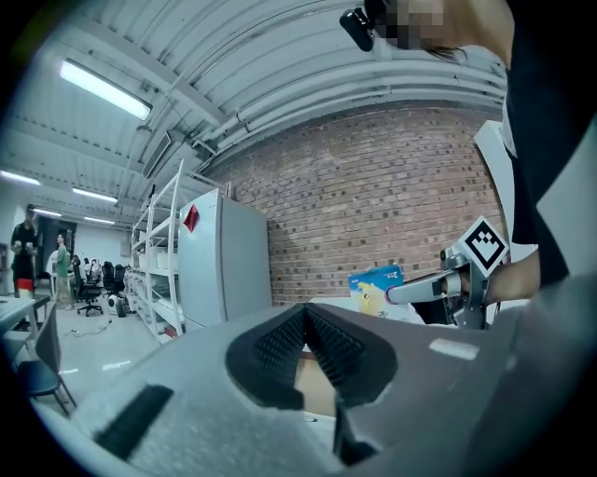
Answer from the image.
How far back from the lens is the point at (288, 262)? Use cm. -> approx. 120.0 centimetres
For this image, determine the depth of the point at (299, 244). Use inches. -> approx. 46.5 inches
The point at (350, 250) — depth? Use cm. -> approx. 102.3 centimetres
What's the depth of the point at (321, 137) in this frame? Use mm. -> approx. 1224 millimetres
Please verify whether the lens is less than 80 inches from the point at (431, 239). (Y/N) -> Y
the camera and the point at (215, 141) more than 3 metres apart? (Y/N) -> N
